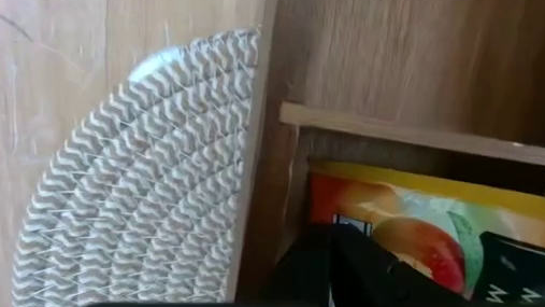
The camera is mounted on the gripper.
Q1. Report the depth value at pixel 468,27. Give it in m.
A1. about 0.120 m

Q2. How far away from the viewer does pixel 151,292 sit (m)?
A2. about 0.126 m

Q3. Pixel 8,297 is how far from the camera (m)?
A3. about 0.124 m

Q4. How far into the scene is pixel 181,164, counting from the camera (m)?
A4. about 0.119 m

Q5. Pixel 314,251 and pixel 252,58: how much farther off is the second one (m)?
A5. about 0.039 m

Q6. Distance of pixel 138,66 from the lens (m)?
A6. about 0.116 m

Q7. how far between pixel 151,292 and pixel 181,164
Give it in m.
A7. about 0.048 m

